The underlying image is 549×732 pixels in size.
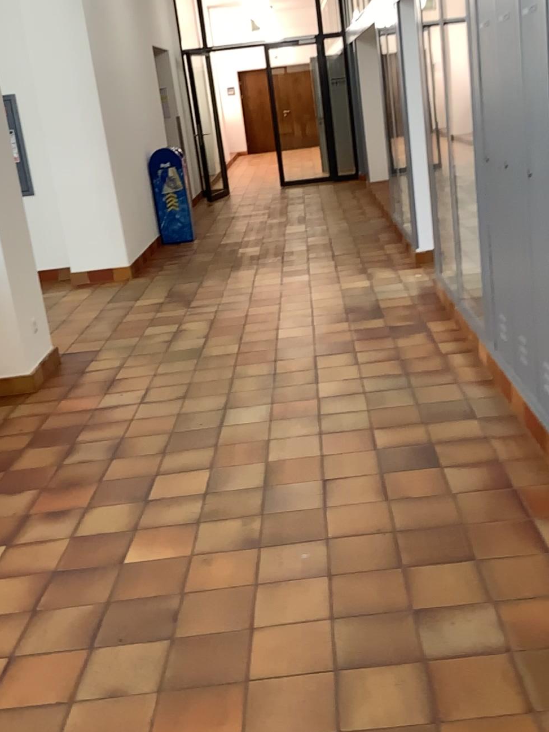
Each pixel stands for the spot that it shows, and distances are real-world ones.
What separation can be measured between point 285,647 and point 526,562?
0.86 meters

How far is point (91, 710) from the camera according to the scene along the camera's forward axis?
256 cm

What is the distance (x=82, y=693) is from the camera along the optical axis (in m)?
2.64

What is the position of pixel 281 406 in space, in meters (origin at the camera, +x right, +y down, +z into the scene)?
(0.04, 0.20, 4.66)

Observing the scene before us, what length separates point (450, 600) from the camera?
2817 millimetres

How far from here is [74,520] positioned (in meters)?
3.73

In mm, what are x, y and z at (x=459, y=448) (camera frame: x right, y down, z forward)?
(801, 357, 3912)

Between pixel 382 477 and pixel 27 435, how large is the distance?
6.50 ft

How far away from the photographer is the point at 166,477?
4013mm

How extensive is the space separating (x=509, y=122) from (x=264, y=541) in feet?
6.47

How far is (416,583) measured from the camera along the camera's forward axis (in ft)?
9.63

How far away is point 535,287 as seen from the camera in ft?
11.8

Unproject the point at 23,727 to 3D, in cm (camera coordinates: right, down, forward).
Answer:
(-68, 97, 253)

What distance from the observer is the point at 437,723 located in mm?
2306

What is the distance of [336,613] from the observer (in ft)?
9.30
